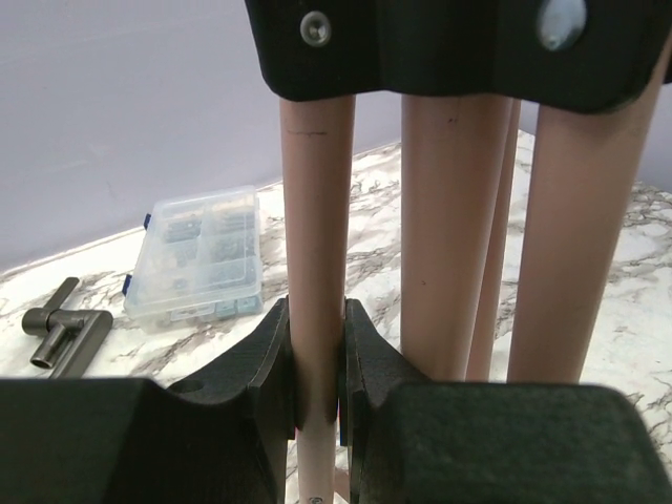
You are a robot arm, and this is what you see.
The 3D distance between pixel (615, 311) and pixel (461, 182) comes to 40.7 centimetres.
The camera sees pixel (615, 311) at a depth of 39.4 centimetres.
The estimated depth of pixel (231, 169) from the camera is 61.0 centimetres.
